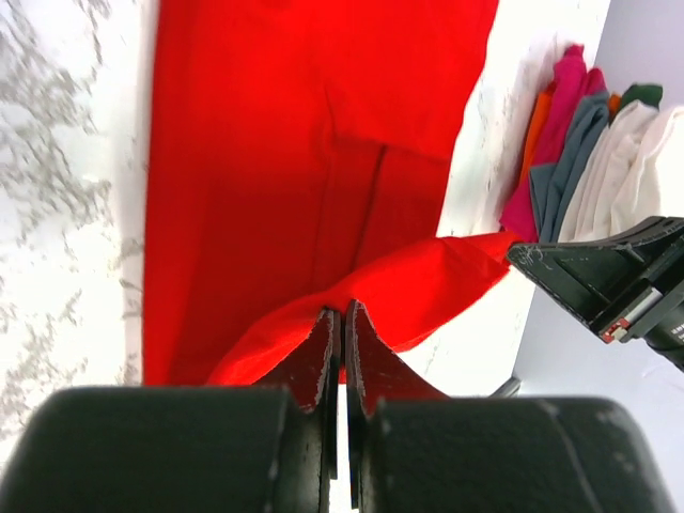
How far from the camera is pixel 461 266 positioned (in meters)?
0.236

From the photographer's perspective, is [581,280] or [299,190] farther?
[581,280]

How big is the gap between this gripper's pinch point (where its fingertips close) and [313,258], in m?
0.128

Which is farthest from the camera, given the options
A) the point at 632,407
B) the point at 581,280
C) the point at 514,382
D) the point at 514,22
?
the point at 514,382

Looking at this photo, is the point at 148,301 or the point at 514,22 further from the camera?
the point at 514,22

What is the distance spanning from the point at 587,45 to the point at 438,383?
49.3cm

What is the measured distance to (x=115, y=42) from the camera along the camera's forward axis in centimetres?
16.3

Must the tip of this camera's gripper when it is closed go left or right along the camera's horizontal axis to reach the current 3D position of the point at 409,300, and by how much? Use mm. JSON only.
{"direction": "right", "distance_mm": 34}

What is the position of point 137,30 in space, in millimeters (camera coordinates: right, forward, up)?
(-85, 167, 92)

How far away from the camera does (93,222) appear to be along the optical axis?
176 millimetres

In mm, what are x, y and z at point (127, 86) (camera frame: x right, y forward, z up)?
(-91, 170, 71)

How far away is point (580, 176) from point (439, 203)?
184mm

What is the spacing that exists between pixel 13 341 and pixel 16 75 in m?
0.102

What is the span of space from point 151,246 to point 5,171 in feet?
0.200

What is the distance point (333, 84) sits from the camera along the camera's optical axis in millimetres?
239

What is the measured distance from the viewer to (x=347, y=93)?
0.815 ft

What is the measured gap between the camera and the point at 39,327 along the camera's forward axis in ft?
0.563

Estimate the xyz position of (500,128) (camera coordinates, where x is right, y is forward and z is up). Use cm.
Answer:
(16.1, 43.9, 13.6)

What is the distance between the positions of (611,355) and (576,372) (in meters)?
0.070

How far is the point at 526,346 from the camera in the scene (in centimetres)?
81.1

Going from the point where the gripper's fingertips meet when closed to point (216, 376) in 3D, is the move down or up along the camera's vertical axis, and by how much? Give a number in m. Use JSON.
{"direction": "down", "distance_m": 0.045}

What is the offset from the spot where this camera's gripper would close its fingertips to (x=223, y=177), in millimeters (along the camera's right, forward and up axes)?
(-60, 58, 58)

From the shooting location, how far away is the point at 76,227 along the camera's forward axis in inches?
6.75

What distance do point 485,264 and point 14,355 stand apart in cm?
22.9

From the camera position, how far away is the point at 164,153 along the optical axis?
0.185 m

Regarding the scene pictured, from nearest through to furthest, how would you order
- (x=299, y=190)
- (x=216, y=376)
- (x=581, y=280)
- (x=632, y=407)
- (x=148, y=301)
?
(x=148, y=301) < (x=216, y=376) < (x=299, y=190) < (x=581, y=280) < (x=632, y=407)

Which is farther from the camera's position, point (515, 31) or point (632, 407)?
point (632, 407)
